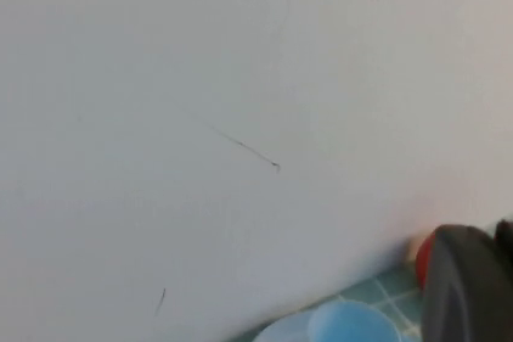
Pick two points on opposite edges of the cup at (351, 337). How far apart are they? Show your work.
Real size ≈ 7.9 cm
Opposite edges: (308, 337), (400, 337)
Apparent size = 400 − 308 = 92 px
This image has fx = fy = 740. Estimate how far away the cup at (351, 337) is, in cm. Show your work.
Distance = focal length × real size / apparent size = 740 × 7.9 / 92 = 63.5 cm
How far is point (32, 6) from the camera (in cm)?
44.5
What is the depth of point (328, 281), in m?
0.76
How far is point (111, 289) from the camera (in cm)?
61.0
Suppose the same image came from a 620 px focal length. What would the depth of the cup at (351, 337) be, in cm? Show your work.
Distance = focal length × real size / apparent size = 620 × 7.9 / 92 = 53.2 cm
